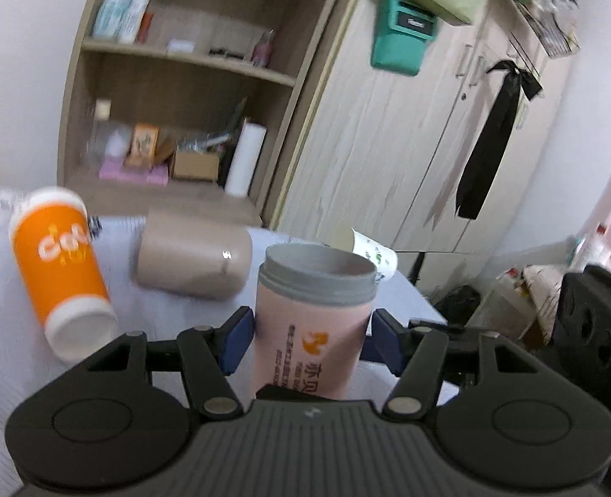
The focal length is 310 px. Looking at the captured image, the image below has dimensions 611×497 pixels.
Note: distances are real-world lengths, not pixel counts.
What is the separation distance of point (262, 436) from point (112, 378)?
1.62 inches

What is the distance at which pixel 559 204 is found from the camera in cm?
98.7

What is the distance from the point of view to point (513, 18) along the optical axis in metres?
0.593

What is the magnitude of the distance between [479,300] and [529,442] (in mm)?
1368

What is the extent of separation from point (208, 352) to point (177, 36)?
0.863 meters

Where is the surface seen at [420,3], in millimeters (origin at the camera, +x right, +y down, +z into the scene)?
(233, -500, 464)

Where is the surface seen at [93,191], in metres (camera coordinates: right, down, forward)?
(-0.450, -0.119, 0.548)

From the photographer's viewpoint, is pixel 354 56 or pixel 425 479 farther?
pixel 354 56

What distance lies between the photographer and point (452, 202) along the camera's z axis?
0.915 metres

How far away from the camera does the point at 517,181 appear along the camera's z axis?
105.6 centimetres

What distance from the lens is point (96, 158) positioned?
0.627 m

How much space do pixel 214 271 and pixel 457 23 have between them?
675 millimetres

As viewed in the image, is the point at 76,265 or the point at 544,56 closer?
the point at 76,265

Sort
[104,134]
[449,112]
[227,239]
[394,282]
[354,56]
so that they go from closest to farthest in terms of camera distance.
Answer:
1. [227,239]
2. [394,282]
3. [354,56]
4. [104,134]
5. [449,112]

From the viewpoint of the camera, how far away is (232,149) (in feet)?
2.348

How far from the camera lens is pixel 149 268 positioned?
0.805 feet

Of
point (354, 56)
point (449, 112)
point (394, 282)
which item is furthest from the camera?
point (449, 112)

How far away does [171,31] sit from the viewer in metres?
0.621

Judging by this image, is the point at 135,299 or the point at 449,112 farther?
the point at 449,112

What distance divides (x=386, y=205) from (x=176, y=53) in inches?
24.32

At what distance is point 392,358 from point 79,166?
0.775 metres

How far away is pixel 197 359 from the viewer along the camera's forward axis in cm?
8.1

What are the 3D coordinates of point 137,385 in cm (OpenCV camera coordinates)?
(-4.0, 3.3, 6.1)
